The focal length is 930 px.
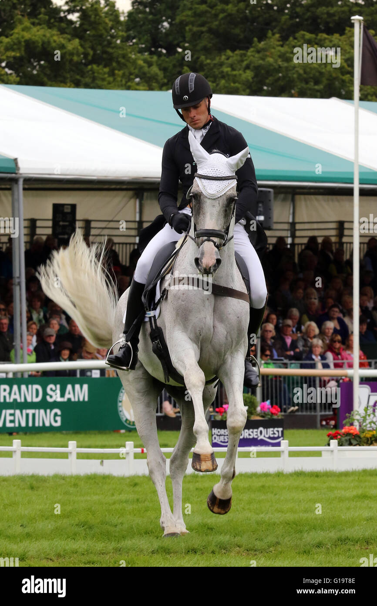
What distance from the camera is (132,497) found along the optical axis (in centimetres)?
867

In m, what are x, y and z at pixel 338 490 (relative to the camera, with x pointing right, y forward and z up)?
(1.49, 9.27, -1.87)

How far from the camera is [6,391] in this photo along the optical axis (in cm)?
1109

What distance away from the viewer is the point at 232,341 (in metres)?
6.43

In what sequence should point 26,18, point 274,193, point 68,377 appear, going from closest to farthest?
point 68,377
point 274,193
point 26,18

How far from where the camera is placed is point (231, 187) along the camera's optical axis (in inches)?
237

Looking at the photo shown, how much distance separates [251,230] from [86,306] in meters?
1.88

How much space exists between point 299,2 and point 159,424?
34.5 m

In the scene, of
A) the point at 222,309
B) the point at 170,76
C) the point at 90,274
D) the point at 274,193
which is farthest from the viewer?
the point at 170,76

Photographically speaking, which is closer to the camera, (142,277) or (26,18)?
(142,277)

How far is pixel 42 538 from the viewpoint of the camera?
270 inches

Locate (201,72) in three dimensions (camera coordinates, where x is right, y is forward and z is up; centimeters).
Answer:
(58, 4209, 1045)

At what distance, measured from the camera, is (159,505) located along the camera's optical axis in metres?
7.91

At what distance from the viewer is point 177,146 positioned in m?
7.04

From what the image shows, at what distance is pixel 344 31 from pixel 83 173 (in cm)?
3195

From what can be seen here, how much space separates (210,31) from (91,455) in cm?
3585

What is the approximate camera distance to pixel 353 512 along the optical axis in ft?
25.7

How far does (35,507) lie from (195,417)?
8.64 ft

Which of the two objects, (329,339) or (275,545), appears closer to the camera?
(275,545)

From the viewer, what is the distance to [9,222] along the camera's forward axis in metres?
16.6

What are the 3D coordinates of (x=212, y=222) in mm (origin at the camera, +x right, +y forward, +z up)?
(155, 5949, 515)

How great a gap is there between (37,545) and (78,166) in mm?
9123

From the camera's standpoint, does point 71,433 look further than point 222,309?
Yes
